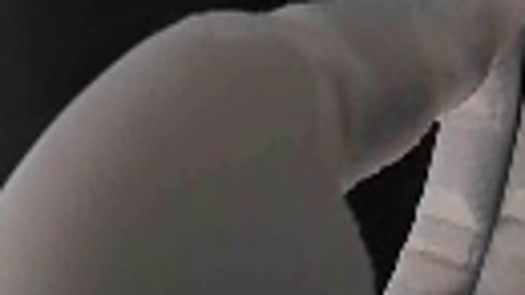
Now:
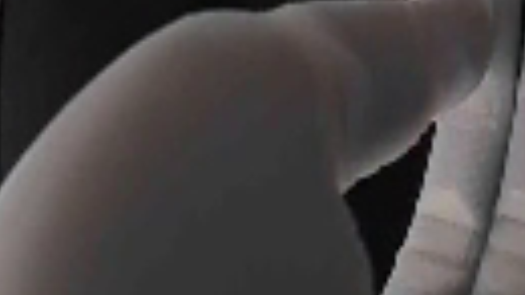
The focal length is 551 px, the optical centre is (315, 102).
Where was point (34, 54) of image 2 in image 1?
[21, 27]
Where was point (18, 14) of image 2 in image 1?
out of view
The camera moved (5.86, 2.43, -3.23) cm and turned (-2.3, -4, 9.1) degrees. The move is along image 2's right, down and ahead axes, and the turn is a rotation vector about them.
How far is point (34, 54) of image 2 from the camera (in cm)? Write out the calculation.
Same point in image 1: (21, 27)
Lens distortion: too large to triangulate
Depth by eye ~ 120.8 cm
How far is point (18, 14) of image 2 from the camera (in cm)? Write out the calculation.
Same point in image 1: out of view, so can't triangulate
Depth by eye ~ 131.3 cm
